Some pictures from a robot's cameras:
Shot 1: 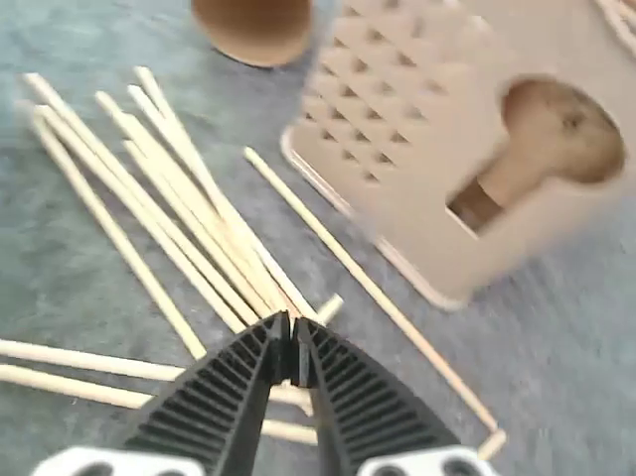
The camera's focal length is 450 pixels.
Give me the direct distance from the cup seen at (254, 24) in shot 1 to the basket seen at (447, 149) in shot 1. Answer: 17.1 centimetres.
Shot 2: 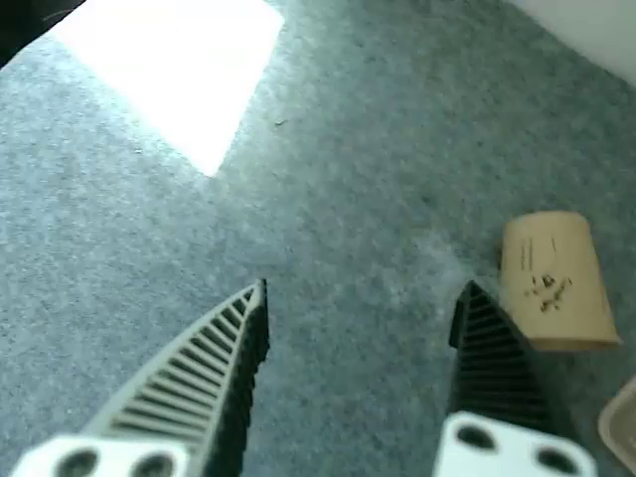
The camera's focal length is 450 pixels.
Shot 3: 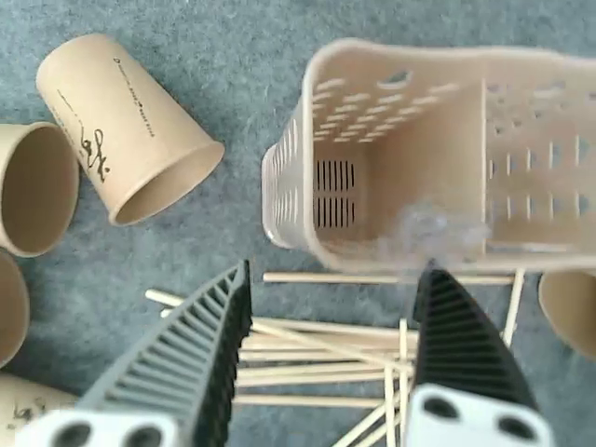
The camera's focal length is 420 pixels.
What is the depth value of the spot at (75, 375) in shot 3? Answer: 26.6 centimetres.
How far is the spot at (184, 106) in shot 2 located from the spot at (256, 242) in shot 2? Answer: 12.3 centimetres.
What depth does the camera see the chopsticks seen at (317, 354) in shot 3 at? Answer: 28.0 centimetres.
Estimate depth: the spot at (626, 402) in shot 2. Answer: 31.5 centimetres.
